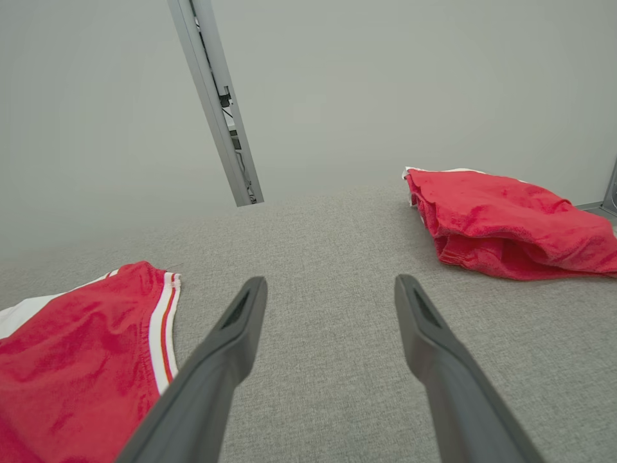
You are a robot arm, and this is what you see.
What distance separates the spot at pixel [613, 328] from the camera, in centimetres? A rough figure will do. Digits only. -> 18
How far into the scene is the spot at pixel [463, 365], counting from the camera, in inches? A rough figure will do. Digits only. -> 3
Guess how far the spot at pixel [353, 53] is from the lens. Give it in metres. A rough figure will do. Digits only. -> 0.63
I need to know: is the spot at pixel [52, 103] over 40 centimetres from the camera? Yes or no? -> yes
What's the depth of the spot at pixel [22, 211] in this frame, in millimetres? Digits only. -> 713
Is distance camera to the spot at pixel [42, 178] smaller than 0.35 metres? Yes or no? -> no
